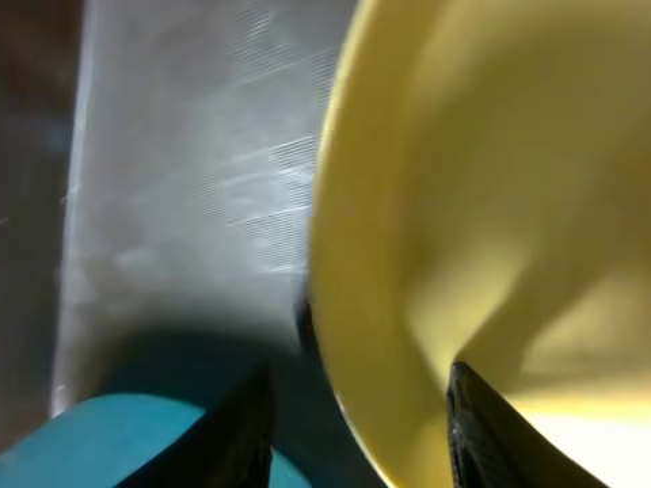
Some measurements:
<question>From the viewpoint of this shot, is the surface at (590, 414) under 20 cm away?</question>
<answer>yes</answer>
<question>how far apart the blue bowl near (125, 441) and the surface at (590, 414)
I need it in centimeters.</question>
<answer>Best guess: 11.2 cm.</answer>
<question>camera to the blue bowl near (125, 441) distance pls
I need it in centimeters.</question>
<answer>Somewhere near 11.8 cm.</answer>
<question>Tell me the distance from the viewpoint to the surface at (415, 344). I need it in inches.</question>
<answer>About 3.5 in from the camera.</answer>
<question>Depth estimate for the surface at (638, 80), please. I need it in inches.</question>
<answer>I'd say 2.3 in.</answer>
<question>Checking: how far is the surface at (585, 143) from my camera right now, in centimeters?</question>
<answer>Roughly 6.5 cm from the viewpoint.</answer>
